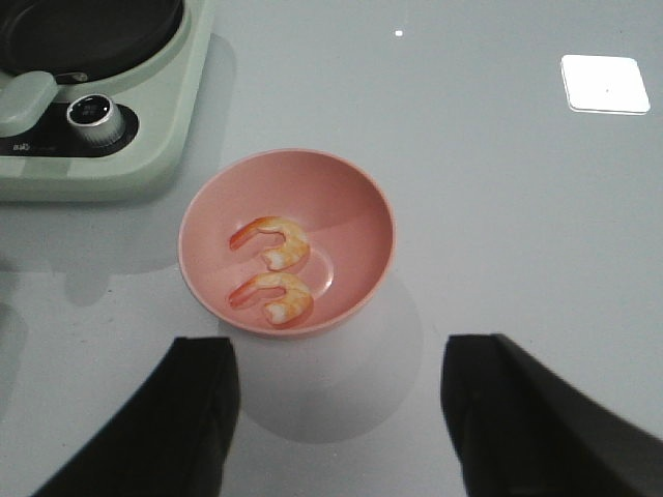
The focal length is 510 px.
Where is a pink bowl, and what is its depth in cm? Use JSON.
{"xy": [309, 186], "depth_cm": 36.7}
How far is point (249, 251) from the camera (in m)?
0.365
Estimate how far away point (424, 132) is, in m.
0.437
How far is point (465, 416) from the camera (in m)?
0.097
